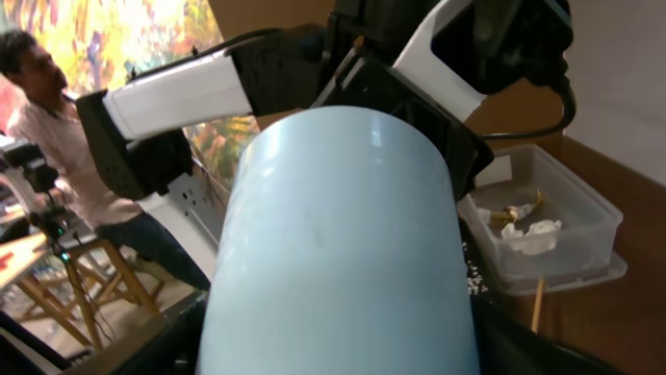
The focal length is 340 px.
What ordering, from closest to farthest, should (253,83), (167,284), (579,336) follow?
(253,83)
(579,336)
(167,284)

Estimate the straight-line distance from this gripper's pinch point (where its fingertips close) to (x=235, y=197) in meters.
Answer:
0.042

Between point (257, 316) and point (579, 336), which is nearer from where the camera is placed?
point (257, 316)

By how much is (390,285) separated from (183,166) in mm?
413

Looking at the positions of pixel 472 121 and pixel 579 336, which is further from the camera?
pixel 472 121

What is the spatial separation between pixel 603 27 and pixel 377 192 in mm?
919

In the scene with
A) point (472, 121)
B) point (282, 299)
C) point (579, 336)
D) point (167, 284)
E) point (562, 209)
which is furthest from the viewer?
point (167, 284)

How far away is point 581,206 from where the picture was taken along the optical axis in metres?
0.597

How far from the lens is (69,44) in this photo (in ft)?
7.647

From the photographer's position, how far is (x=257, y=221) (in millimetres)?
83

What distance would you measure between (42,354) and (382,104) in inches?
38.11

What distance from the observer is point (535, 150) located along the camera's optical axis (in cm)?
74.0

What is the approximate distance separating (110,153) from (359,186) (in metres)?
0.377

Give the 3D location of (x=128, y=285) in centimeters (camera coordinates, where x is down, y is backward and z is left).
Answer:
(52.6, -177.3, 106.6)

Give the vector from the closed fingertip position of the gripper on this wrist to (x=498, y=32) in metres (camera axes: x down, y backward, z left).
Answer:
(-0.103, -0.053, -0.075)

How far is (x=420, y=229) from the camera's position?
0.082 m

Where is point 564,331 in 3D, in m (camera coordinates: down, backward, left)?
(0.206, -0.474, -0.332)

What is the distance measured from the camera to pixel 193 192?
43.1 centimetres

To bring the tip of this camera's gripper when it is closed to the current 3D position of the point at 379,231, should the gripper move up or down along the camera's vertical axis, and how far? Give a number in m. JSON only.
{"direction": "up", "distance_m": 0.025}

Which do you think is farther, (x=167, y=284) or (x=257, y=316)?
(x=167, y=284)

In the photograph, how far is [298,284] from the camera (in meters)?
0.070

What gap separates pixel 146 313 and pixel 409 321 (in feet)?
7.641

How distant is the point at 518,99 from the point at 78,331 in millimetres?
2383

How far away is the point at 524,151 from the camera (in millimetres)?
754

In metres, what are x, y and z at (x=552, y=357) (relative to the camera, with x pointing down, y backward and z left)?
(0.031, -0.061, -0.040)

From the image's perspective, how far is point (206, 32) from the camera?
85.99 inches

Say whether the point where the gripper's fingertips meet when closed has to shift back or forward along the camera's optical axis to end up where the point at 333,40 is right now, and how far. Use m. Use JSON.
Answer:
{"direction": "forward", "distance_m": 0.144}
